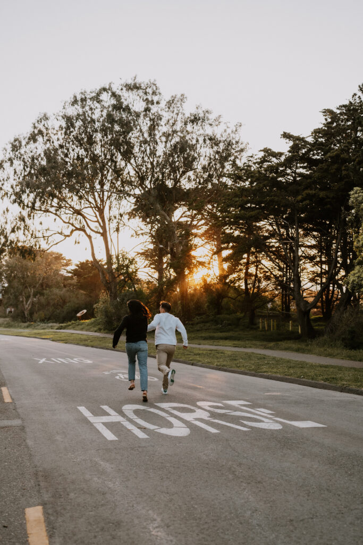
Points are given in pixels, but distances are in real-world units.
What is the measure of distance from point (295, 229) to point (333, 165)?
380cm

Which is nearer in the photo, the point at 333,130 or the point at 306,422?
the point at 306,422

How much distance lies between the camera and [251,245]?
2814cm

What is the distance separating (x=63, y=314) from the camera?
6981cm

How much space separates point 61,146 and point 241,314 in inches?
783

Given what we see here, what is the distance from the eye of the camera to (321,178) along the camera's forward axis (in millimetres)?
24875

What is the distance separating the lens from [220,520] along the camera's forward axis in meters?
3.88

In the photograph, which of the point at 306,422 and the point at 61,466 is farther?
the point at 306,422

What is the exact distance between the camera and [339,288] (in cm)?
2705

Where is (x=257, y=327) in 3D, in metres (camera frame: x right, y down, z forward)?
(5.64, 4.04, 38.88)

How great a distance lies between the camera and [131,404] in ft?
29.8

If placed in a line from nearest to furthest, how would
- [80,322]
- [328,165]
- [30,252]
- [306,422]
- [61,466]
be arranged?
[61,466]
[306,422]
[328,165]
[30,252]
[80,322]

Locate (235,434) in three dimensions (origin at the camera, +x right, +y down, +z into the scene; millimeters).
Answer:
(700, 2105, 6840)

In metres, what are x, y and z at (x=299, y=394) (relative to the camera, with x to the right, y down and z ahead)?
(2.44, 2.52, 10.84)

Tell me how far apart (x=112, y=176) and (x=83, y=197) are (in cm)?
259

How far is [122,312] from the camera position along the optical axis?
38.8 metres

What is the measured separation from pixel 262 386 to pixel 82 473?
7.68m

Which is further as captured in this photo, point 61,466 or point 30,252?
point 30,252

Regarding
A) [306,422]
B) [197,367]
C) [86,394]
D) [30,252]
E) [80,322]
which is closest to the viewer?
[306,422]

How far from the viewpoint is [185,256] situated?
118 ft

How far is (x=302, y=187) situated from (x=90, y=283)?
5586cm

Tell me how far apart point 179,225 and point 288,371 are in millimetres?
25790

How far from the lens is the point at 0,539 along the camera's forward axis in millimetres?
3564
